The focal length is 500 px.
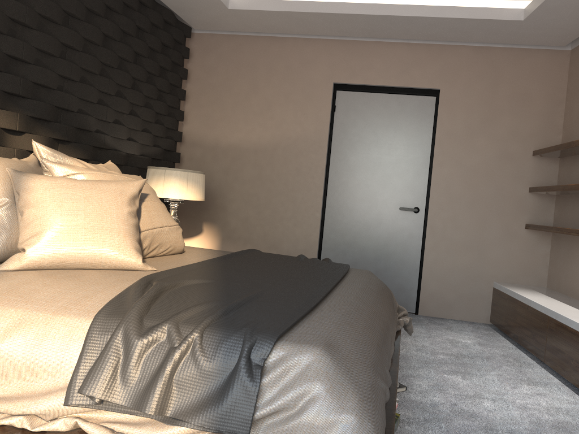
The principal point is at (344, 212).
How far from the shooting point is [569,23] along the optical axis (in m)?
3.81

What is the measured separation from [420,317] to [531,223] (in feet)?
4.28

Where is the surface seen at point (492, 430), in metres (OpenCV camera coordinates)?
(0.67, 1.00, 2.26)

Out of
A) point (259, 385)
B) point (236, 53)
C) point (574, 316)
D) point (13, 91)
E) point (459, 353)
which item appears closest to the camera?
point (259, 385)

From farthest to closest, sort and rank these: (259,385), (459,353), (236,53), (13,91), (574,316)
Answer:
(236,53)
(459,353)
(574,316)
(13,91)
(259,385)

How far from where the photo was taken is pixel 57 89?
10.2ft

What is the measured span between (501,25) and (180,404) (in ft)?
12.3

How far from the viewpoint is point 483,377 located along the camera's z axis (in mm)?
3000

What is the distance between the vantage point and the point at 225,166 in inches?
191

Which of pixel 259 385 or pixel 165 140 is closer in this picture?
pixel 259 385

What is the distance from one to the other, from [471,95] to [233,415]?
387 cm

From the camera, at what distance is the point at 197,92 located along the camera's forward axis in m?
4.90

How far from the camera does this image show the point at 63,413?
4.46 feet

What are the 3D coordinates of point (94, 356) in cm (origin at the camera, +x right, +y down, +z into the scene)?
(-69, 40, 138)

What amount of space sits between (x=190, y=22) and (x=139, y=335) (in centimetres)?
395

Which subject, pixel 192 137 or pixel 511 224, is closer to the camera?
pixel 511 224

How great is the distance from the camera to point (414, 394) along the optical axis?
2618 millimetres

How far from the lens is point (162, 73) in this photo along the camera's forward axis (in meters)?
4.37

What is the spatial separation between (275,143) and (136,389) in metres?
3.64

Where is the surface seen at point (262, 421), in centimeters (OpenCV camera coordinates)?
(-22, 57, 134)

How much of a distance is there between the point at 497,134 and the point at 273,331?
361 cm

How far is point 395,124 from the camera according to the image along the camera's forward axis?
4.67 metres

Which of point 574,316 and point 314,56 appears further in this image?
point 314,56
